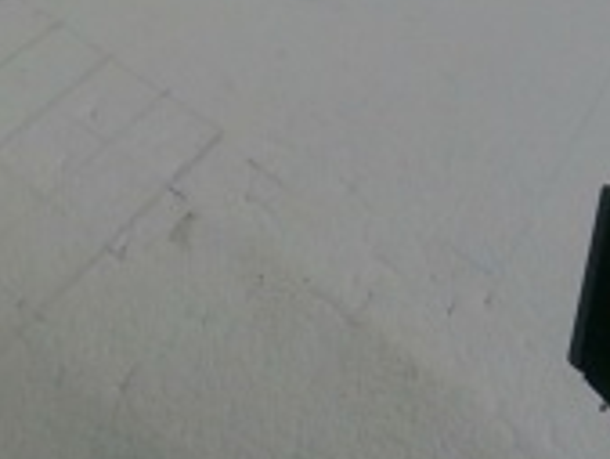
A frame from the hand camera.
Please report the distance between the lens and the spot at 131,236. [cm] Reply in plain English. 17.8 cm from the camera.
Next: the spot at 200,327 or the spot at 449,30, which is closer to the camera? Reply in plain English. It's the spot at 200,327.
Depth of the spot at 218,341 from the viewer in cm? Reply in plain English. It's about 17.0 cm away.
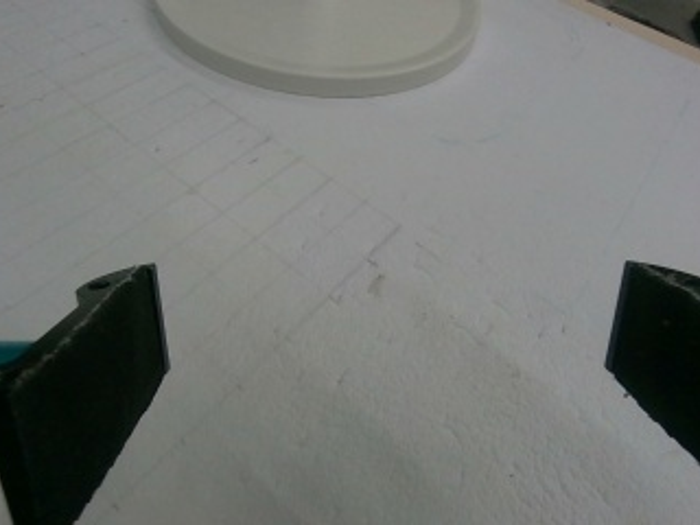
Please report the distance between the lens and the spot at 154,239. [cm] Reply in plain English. 18.3 cm from the camera.
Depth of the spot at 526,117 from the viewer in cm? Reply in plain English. It's about 26.1 cm away.
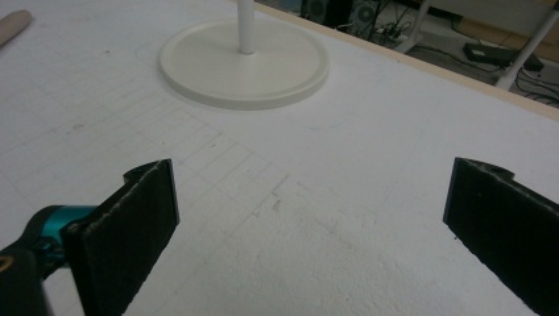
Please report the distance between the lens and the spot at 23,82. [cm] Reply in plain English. 30.3 cm from the camera.
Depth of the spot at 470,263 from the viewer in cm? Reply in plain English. It's about 19.1 cm away.
